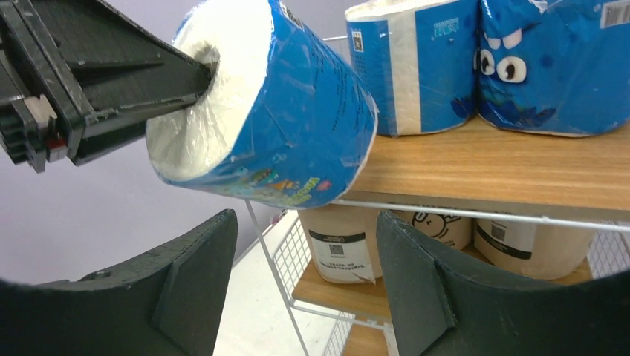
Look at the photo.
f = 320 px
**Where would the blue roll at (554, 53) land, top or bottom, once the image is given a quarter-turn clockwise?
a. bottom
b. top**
a

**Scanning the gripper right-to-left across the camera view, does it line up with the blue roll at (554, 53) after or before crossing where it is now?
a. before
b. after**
a

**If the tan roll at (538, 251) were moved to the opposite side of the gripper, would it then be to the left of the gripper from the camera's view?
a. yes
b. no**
a

